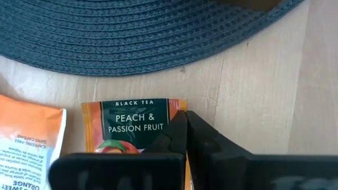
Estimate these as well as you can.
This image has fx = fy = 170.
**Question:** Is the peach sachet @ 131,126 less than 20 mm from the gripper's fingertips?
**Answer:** No

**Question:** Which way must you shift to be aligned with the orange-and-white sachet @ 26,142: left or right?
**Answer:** Left

